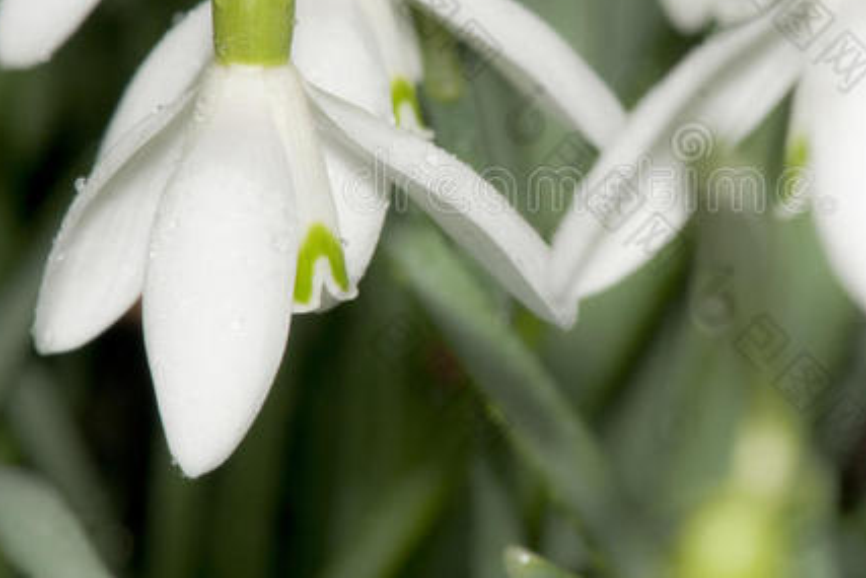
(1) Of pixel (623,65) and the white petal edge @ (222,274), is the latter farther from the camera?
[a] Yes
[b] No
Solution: [b] No
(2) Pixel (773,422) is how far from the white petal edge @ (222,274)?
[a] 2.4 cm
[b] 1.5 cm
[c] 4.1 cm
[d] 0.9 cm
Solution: [c] 4.1 cm
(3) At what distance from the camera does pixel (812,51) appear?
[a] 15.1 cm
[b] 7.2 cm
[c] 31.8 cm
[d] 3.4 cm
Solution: [a] 15.1 cm
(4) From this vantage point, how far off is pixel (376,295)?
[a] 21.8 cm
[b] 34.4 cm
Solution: [a] 21.8 cm
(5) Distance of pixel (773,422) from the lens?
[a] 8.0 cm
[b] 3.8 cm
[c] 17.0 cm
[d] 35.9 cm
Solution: [c] 17.0 cm
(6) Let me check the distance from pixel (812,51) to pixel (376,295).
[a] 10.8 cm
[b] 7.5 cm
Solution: [b] 7.5 cm
